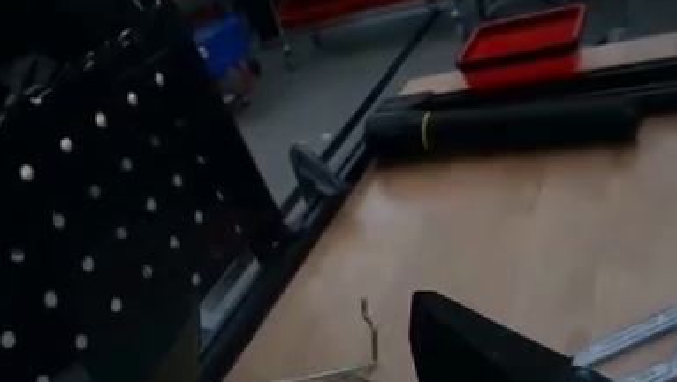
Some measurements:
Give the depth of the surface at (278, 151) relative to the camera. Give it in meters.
Around 2.762 meters.
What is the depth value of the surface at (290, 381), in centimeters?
The camera is 36.2 centimeters from the surface at (290, 381).
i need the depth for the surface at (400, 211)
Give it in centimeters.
Roughly 50.0 centimeters.
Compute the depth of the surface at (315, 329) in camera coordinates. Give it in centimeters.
The surface at (315, 329) sits about 39.9 centimeters away.
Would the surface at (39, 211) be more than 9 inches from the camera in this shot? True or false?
true
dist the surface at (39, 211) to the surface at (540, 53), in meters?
That's roughly 0.492 meters.
